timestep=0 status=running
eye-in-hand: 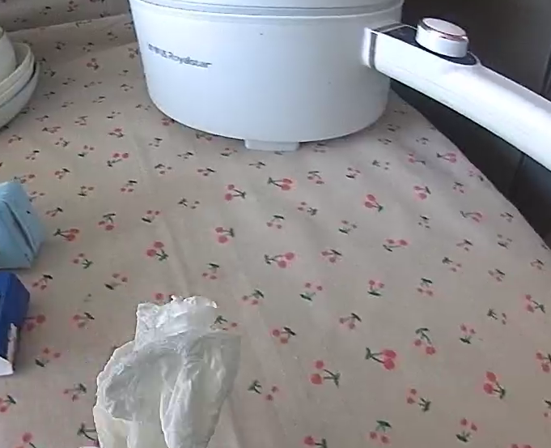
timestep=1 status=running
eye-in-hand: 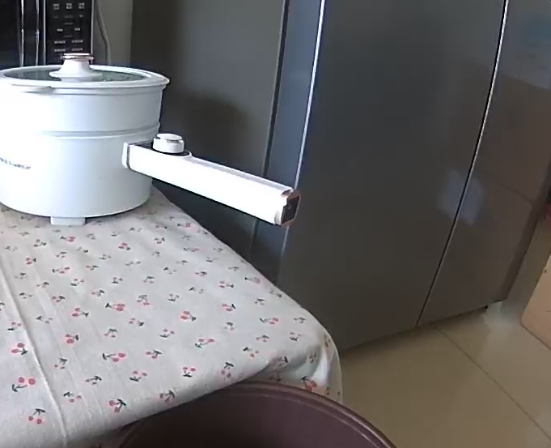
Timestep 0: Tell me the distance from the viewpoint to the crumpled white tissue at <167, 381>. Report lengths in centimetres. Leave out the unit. 10.0
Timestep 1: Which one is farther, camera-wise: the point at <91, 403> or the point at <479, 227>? point at <479, 227>
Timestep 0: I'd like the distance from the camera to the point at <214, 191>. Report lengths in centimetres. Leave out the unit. 35.1
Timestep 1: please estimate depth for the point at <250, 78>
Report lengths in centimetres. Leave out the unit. 69.6
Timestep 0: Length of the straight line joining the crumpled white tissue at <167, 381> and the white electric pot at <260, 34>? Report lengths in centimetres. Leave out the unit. 27.4
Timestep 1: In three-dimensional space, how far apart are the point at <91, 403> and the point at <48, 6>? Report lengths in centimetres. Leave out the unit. 60.7
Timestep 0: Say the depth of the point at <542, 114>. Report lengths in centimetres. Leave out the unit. 27.4
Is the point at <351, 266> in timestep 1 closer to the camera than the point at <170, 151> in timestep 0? nope
